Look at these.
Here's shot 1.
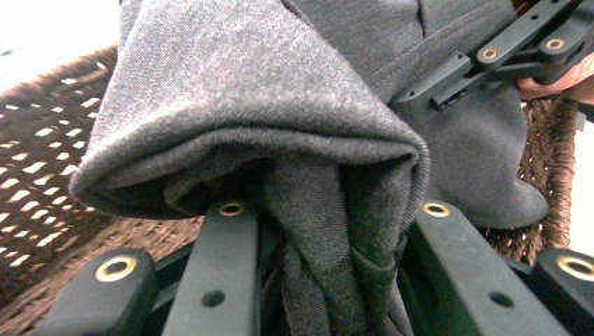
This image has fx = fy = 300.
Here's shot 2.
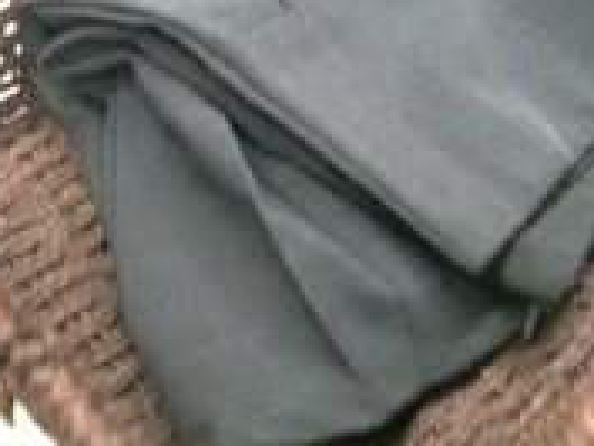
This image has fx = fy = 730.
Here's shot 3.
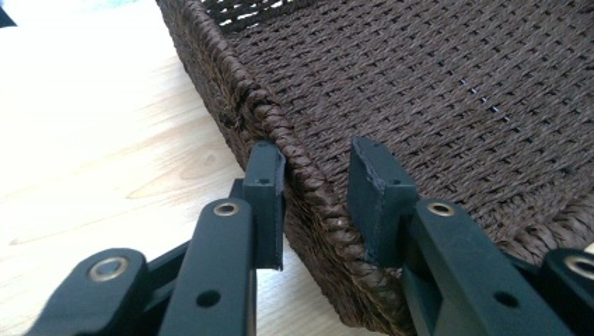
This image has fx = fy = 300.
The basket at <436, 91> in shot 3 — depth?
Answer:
230 mm.
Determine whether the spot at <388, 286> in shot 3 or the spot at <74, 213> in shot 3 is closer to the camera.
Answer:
The spot at <388, 286> in shot 3.
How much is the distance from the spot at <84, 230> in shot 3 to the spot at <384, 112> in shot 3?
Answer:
222 mm.
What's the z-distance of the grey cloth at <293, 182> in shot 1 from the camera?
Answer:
68 mm.
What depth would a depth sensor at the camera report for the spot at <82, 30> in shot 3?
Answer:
282 mm.
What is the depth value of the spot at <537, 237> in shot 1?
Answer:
167 mm.
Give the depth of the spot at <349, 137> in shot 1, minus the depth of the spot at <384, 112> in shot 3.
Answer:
-163 mm.
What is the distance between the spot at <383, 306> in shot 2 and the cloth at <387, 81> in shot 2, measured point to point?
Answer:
82 mm.
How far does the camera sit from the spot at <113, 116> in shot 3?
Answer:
240 mm.
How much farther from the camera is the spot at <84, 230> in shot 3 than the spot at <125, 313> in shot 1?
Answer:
151 mm.
